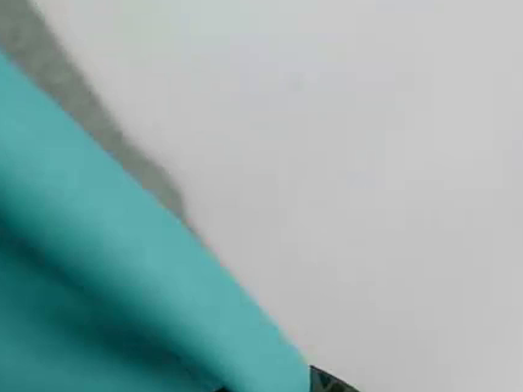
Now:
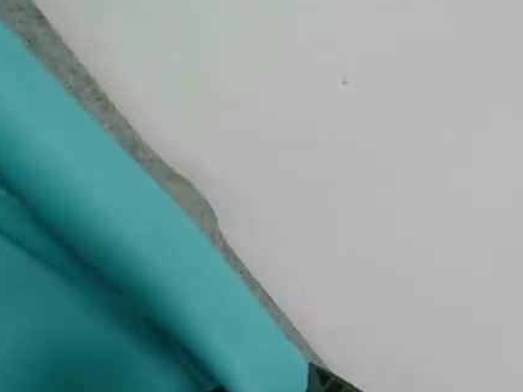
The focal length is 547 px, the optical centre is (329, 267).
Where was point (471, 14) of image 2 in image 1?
[402, 34]
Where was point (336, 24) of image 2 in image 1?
[297, 38]
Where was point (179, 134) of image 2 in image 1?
[159, 126]
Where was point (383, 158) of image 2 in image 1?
[333, 150]
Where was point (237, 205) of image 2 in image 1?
[207, 190]
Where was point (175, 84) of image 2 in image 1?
[159, 82]
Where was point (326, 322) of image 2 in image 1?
[281, 298]
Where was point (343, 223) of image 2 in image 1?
[298, 206]
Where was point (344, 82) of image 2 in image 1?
[303, 84]
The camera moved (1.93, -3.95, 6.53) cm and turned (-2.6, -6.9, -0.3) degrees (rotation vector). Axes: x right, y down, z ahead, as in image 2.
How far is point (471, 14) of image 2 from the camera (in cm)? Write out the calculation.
In image 1: (402, 34)
Lens distortion: small
With the camera's turn undone = (402, 34) rotated by (2.6, 6.9, 0.3) degrees = (474, -1)
Shift in y = -1 - 14 = -15 px
Pixels from centre = -1 - 267 = -268 px
Depth = (focal length * move down - pixels from centre * move ahead) / shift = (547 * (-3.95) - (-268) * 6.53) / (-15) = (-2160.65 - (-1750.04)) / (-15) = -410.61 / (-15) = 27.4 cm
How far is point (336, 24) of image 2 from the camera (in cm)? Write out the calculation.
In image 1: (297, 38)
Lens distortion: small
With the camera's turn undone = (297, 38) rotated by (2.6, 6.9, 0.3) degrees = (364, 8)
Shift in x = 364 - 336 = 28 px
Pixels from centre = 364 - 329 = 35 px
Depth = (focal length * move right - pixels from centre * move ahead) / shift = (547 * 1.93 - 35 * 6.53) / 28 = (1055.71 - 228.55) / 28 = 827.16 / 28 = 29.5 cm
